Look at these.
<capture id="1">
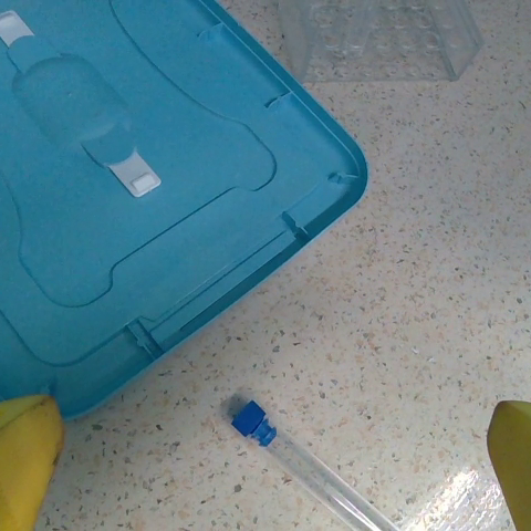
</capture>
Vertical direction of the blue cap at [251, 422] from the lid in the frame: down
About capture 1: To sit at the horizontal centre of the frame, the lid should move right.
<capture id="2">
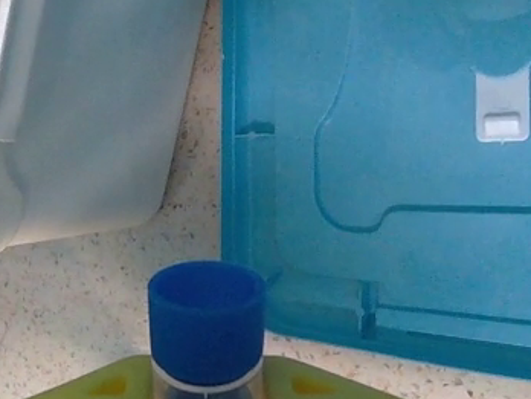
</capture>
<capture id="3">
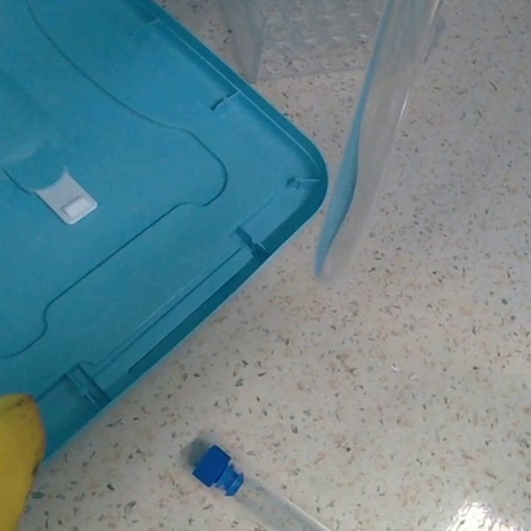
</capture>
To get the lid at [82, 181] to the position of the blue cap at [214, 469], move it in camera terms 7.8 cm right, 13.1 cm down and 5.3 cm back.
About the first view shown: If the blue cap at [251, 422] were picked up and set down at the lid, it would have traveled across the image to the left.
